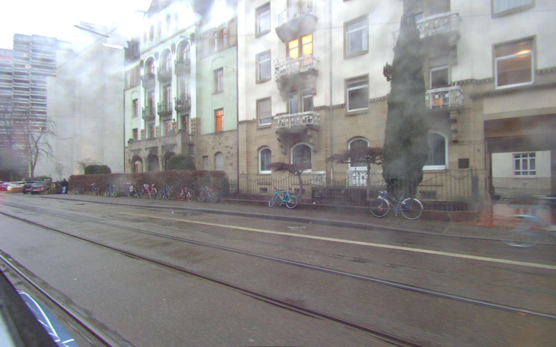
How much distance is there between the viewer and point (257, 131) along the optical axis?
2237cm

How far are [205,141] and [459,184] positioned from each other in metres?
19.7

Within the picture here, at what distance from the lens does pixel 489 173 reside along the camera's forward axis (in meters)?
14.0

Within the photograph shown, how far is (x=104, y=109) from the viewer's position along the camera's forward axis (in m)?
40.1

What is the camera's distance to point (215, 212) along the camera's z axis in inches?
502

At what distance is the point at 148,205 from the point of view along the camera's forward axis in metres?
17.0

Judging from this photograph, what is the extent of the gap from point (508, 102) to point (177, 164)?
19.1m

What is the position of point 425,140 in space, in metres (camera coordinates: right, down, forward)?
(5.44, -1.10, 10.35)

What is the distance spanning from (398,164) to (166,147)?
21.3m

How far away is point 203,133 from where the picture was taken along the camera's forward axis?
26.3 metres

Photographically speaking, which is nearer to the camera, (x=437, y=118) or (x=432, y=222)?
(x=432, y=222)

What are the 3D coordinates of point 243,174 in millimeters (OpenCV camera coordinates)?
(-2396, 165, 22924)

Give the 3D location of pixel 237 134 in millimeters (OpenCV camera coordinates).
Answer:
(-3003, -3023, 23686)

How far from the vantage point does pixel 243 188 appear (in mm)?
22838

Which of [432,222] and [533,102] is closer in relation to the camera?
[432,222]

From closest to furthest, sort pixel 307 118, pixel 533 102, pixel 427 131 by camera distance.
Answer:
pixel 427 131 < pixel 533 102 < pixel 307 118

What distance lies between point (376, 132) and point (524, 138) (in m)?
7.19

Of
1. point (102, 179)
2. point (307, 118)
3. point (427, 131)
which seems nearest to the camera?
point (427, 131)

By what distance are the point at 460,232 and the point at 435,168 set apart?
7.68 metres

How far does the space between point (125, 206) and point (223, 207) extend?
6.59 m

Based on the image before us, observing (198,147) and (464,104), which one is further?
(198,147)

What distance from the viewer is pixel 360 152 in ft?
40.2

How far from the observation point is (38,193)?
108ft
